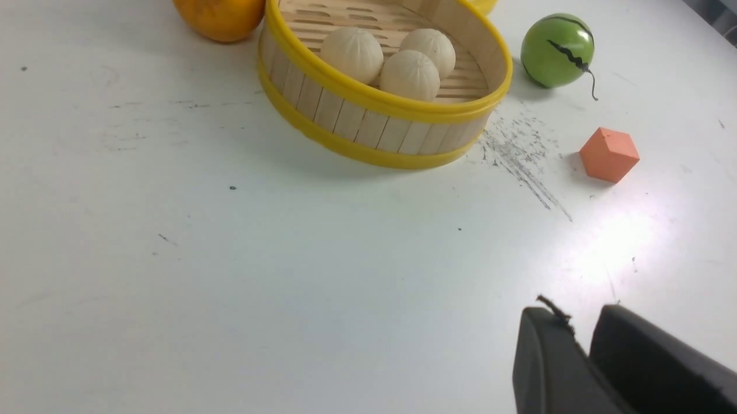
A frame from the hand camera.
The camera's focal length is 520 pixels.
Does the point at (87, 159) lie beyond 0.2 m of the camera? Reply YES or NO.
YES.
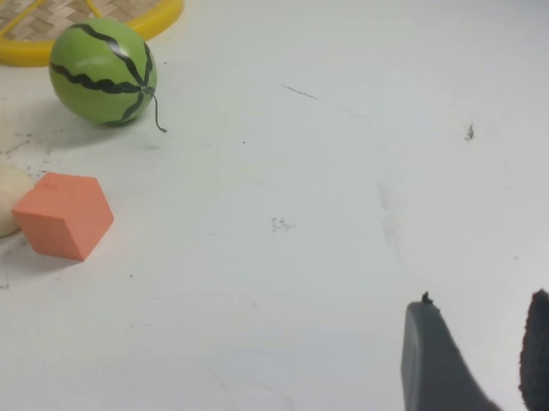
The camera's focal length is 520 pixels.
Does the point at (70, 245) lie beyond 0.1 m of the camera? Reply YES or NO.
YES.
